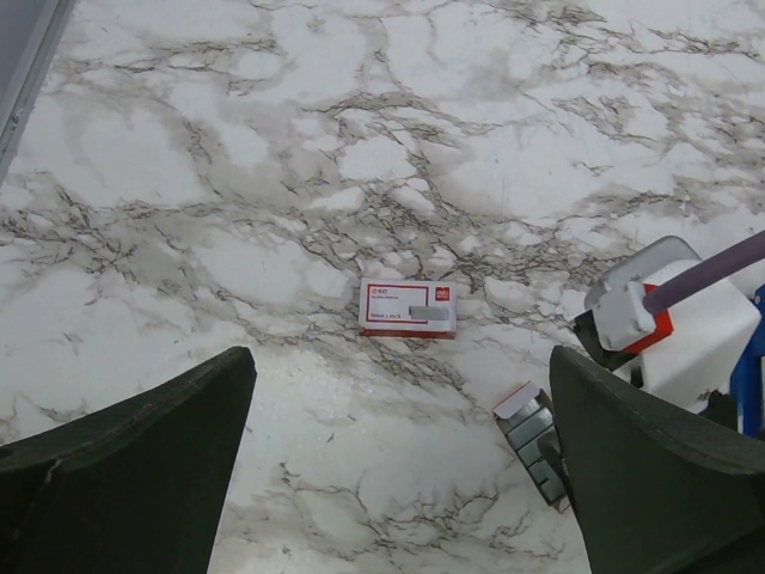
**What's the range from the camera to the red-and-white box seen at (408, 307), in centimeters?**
Its depth is about 36.2 cm.

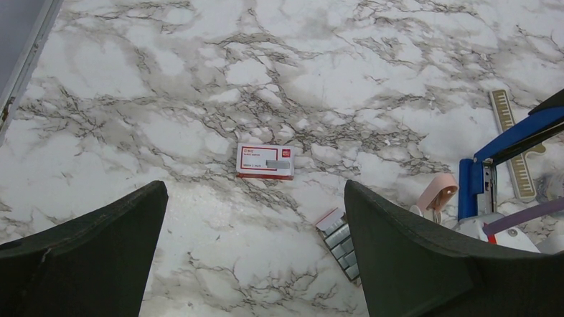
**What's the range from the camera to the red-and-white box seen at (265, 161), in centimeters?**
Its depth is about 36.4 cm.

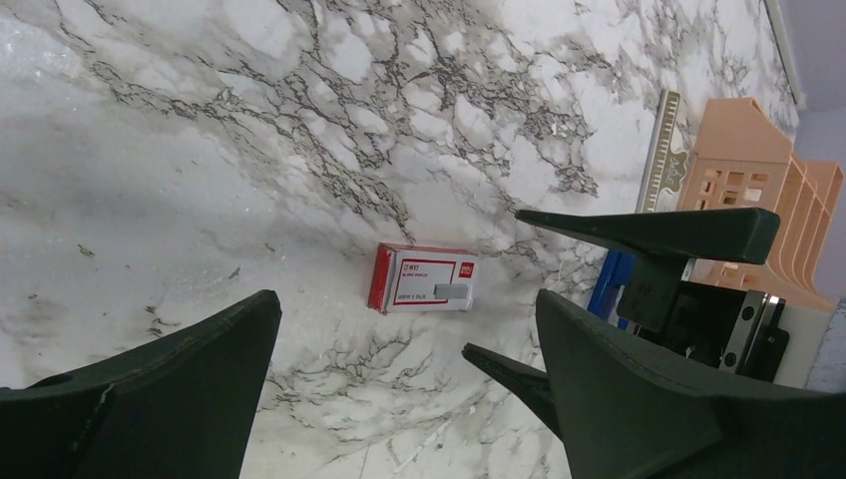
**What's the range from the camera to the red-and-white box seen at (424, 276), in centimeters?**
Its depth is about 25.2 cm.

